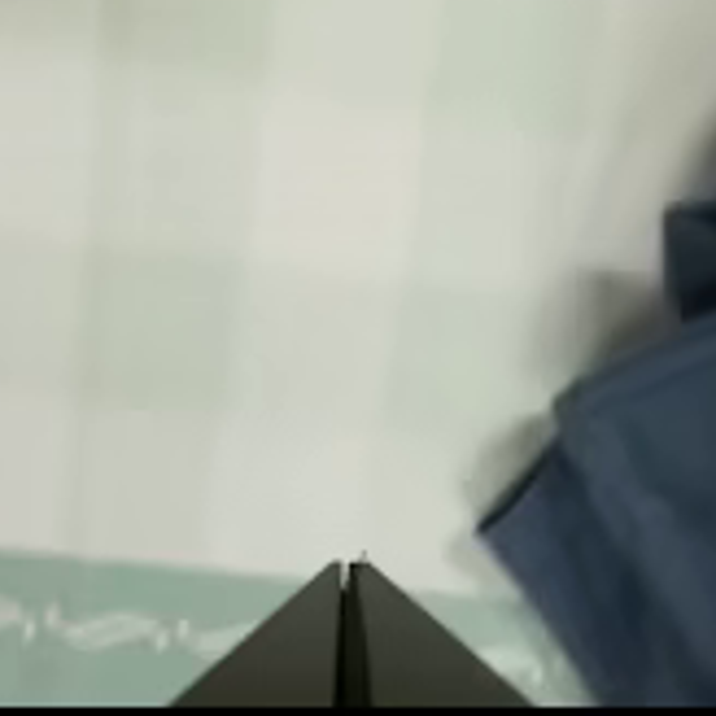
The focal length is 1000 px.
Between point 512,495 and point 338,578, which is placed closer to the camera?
point 338,578

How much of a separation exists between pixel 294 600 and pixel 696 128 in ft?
0.58

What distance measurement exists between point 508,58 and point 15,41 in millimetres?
125

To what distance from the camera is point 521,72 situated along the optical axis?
264 millimetres

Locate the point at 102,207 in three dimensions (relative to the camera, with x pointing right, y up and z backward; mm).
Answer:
(-66, 39, -259)

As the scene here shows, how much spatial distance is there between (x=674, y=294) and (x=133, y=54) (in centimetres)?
15.7

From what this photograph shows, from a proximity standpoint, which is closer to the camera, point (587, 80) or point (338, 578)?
point (338, 578)

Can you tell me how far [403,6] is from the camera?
258 millimetres

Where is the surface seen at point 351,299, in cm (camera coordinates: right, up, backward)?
(-0.2, 1.6, -27.1)

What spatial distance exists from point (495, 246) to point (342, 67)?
0.203 feet

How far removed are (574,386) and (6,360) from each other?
0.15 m

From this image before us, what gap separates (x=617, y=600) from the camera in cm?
29.6

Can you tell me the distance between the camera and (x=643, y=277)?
0.914ft

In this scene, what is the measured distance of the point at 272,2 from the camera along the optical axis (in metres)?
0.26

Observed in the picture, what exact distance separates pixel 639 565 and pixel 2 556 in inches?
7.15

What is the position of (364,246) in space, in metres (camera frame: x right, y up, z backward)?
(0.002, 0.030, -0.268)

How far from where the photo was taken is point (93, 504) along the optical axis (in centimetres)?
27.4

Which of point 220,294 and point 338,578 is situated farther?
point 220,294

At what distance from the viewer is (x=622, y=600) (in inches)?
11.63

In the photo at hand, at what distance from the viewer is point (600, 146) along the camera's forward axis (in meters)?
0.27

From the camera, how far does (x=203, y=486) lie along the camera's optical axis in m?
0.28
